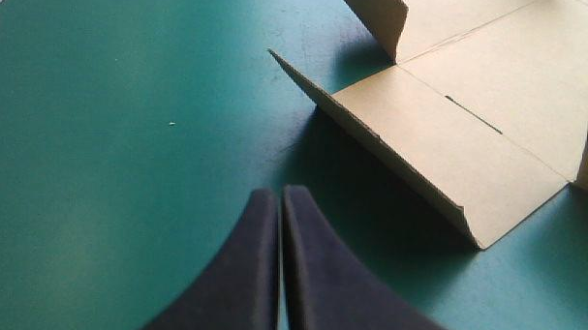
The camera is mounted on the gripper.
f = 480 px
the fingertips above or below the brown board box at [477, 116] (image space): below
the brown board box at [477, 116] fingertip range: 338 mm
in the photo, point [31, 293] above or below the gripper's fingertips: below
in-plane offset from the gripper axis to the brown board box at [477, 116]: right by 174 mm, down by 89 mm
